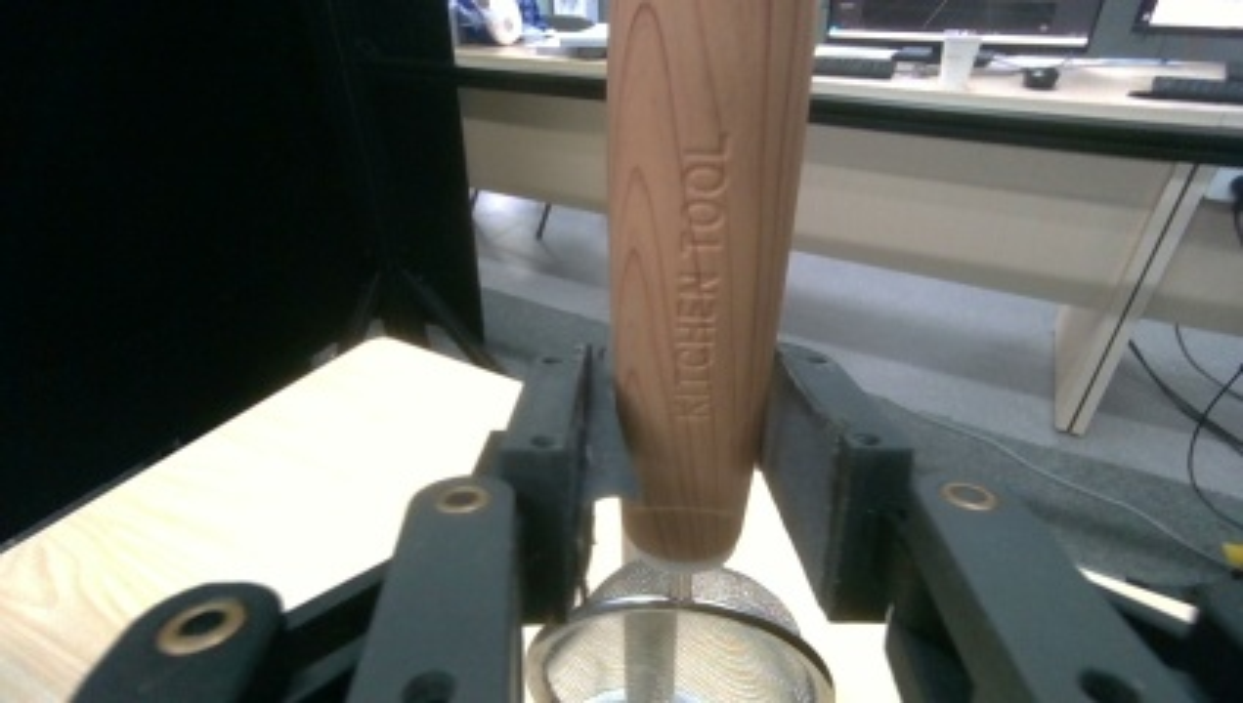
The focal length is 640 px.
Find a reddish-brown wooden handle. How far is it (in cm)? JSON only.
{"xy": [710, 57], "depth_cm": 7.4}
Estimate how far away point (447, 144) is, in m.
1.21
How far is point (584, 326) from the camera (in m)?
1.75
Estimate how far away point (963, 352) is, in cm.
167.9
